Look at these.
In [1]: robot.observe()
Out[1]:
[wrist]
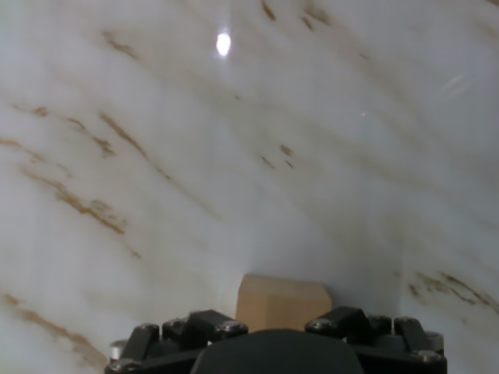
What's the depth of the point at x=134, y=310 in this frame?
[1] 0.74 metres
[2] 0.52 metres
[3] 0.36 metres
3

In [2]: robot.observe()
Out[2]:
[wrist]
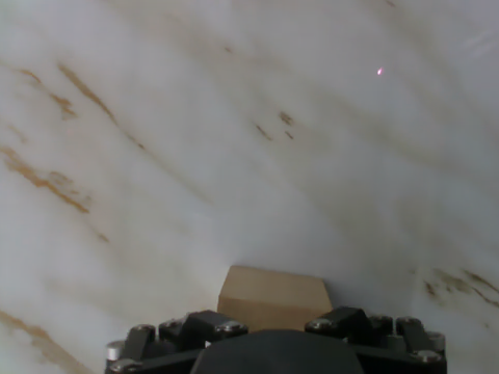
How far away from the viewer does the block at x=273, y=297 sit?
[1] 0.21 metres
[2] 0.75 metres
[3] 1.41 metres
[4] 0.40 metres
1

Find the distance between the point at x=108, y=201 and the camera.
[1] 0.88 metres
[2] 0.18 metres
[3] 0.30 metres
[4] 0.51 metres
3

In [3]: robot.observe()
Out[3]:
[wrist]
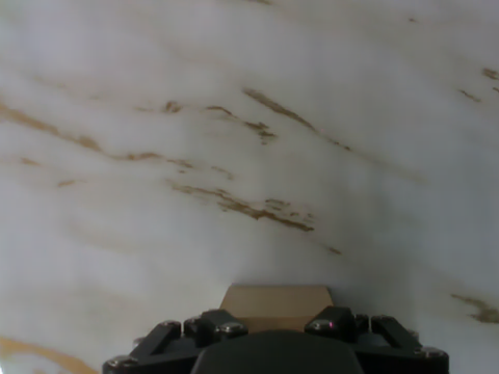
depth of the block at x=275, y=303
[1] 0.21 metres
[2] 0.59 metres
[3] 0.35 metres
1

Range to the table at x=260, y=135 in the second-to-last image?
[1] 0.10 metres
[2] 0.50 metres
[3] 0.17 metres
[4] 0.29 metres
4

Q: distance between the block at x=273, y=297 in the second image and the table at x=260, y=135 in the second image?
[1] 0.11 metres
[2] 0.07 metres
1

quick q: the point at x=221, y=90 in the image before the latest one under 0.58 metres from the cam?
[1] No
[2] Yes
2

